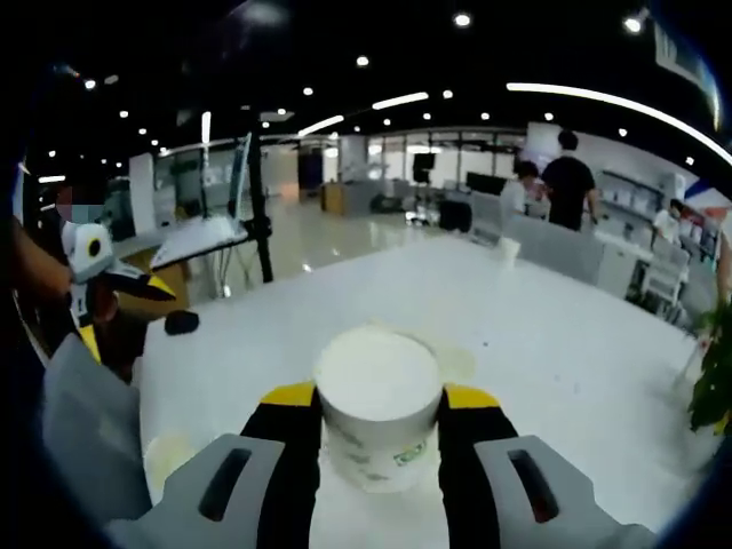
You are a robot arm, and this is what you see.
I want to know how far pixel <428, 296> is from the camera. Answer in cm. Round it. 61 centimetres or so.
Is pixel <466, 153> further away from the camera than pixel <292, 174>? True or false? False.
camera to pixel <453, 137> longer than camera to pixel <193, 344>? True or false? True.
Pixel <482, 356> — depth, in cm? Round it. About 40 centimetres.
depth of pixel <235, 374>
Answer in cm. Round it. 34 centimetres, roughly.
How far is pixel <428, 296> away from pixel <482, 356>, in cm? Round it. Close to 24 centimetres.
